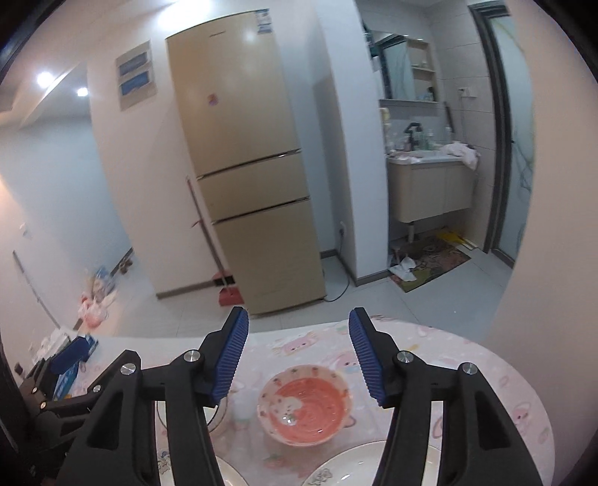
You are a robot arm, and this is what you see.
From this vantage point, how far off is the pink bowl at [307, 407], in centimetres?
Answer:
Approximately 27.7cm.
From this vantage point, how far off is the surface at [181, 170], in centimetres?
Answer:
Approximately 137.3cm.
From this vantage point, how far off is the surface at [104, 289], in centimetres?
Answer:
Approximately 200.7cm.
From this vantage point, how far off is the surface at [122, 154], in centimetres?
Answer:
Approximately 120.9cm.
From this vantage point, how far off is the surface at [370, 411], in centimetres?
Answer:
Approximately 25.6cm.
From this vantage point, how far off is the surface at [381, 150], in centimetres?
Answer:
Approximately 113.6cm.
